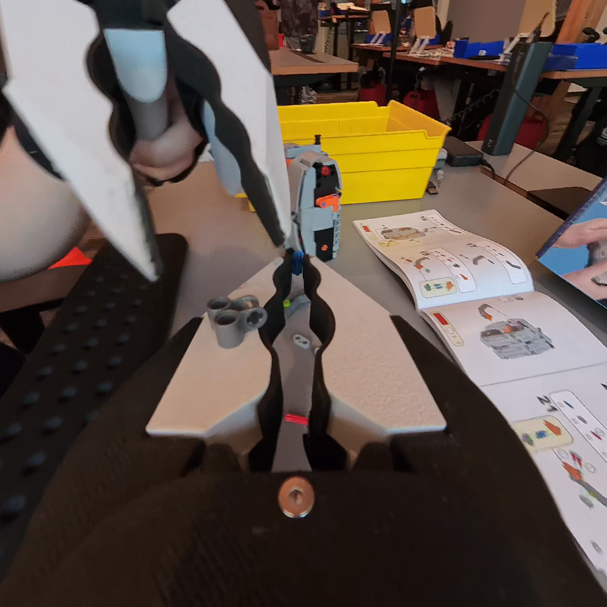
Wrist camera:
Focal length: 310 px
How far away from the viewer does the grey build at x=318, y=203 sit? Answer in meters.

Around 0.290m.

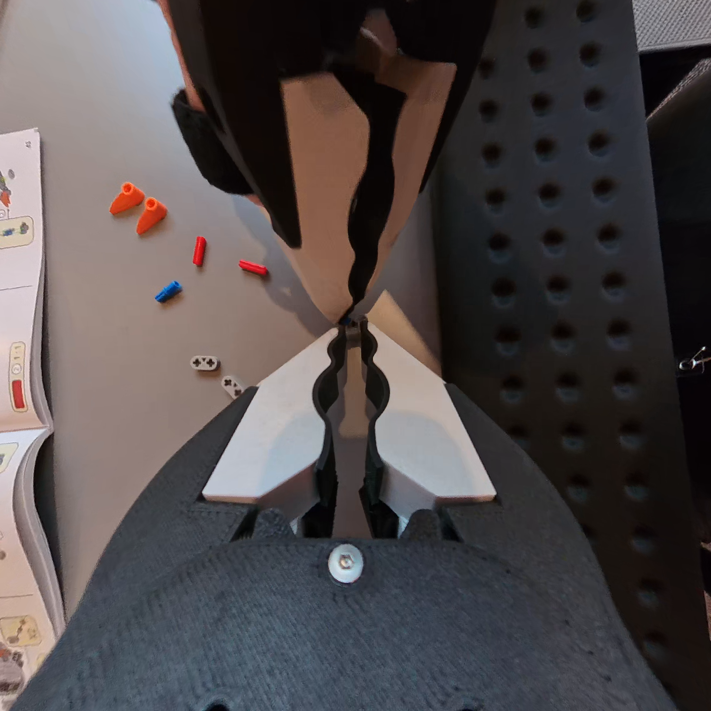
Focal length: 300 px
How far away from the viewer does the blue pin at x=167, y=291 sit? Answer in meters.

Around 0.169m.

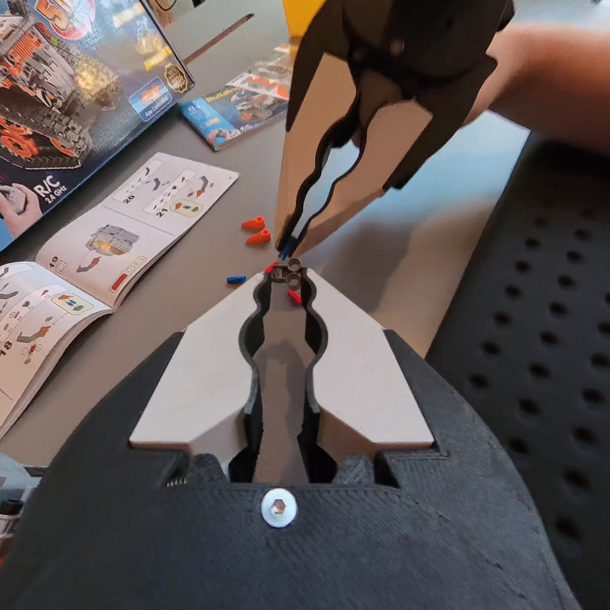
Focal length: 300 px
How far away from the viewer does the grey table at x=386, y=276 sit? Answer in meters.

Around 0.231m.

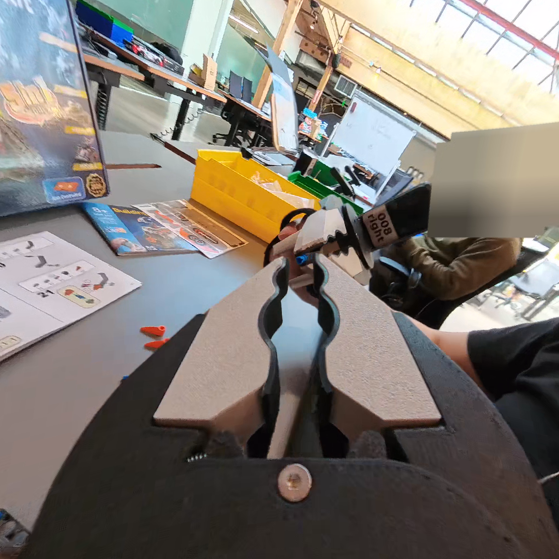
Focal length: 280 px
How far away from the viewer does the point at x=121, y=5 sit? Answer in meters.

Around 4.269m.

